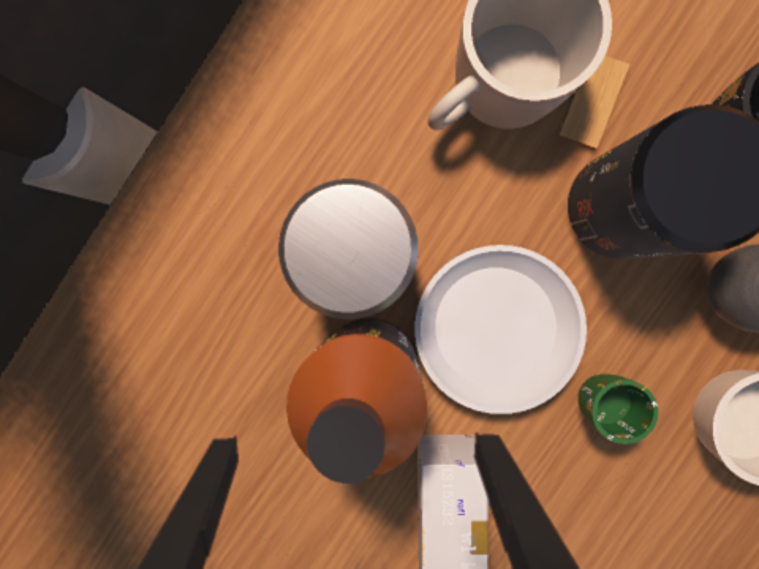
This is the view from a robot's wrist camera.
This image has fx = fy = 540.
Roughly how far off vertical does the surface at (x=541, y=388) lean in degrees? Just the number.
36

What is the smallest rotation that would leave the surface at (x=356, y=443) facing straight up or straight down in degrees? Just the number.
0

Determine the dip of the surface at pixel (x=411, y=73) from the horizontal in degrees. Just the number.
0

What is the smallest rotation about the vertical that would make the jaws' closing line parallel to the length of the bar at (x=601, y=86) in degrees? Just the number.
68

